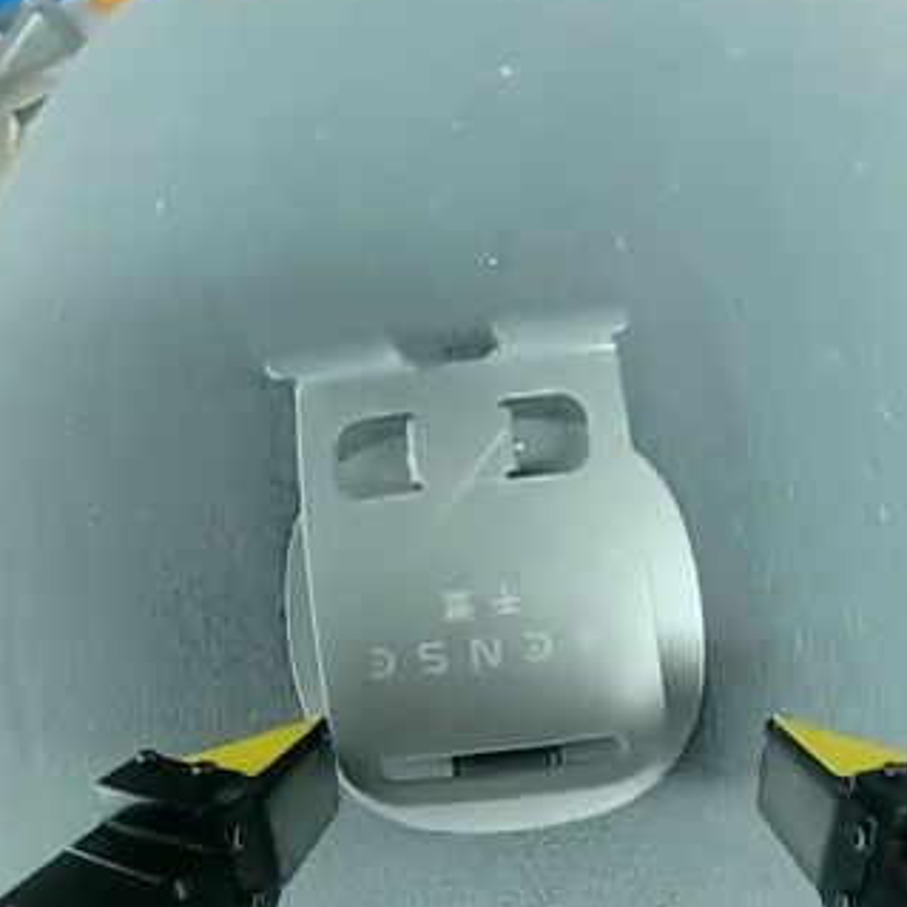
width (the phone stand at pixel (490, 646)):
3.4 in
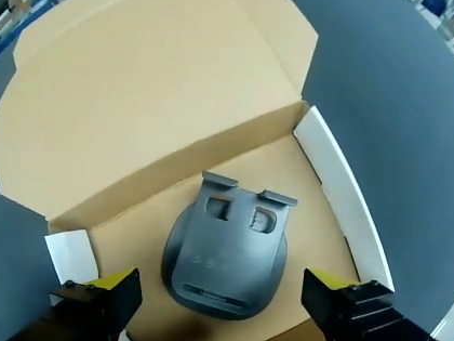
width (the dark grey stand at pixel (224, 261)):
3.3 in
